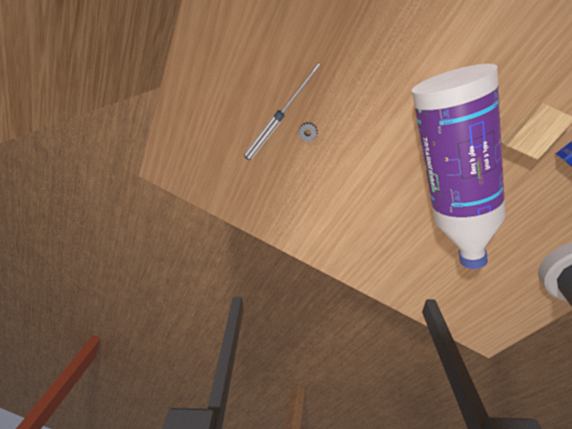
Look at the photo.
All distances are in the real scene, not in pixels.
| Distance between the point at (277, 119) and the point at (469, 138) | 0.198 meters |
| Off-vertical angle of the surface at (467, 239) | 58 degrees |
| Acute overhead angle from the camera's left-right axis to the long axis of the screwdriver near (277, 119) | 52 degrees |
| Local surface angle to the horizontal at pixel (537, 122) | 0 degrees |
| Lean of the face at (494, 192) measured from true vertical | 56 degrees |
